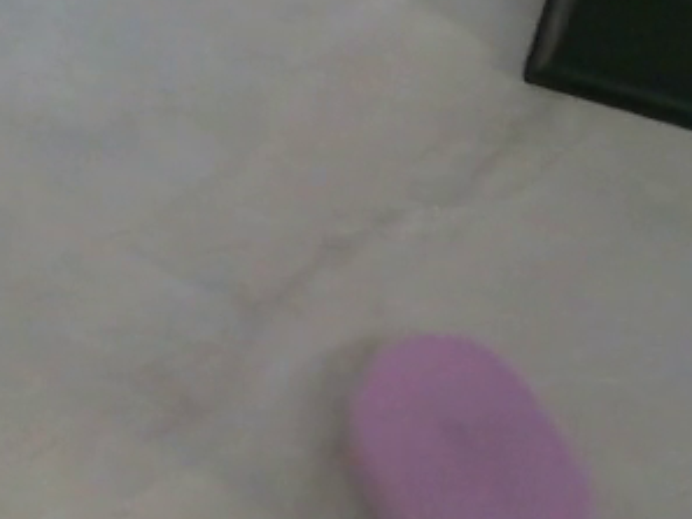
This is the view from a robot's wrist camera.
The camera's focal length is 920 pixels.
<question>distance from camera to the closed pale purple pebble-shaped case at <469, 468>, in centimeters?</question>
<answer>19.9 cm.</answer>
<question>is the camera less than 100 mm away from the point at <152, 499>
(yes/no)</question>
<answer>No.</answer>
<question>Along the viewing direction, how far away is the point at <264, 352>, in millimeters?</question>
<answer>227 mm.</answer>
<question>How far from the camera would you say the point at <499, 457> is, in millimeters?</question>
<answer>201 mm.</answer>
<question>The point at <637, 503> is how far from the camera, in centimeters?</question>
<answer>21.4 cm.</answer>
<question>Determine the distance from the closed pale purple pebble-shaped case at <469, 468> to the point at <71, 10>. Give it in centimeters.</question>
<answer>19.6 cm.</answer>
